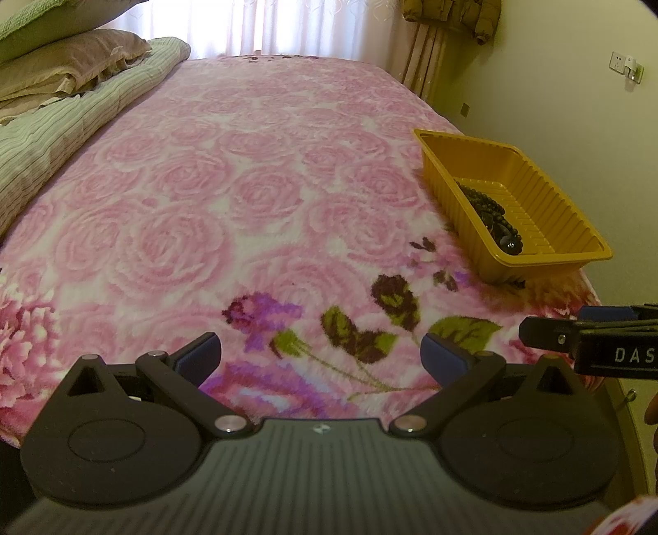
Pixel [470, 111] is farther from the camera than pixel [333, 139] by 1.211m.
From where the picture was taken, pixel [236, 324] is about 0.227m away.
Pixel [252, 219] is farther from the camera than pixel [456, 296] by 0.049m.
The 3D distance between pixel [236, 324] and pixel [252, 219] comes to 0.132m.
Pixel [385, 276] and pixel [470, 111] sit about 1.992m from each other.
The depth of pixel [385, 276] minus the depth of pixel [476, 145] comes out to -0.132m.
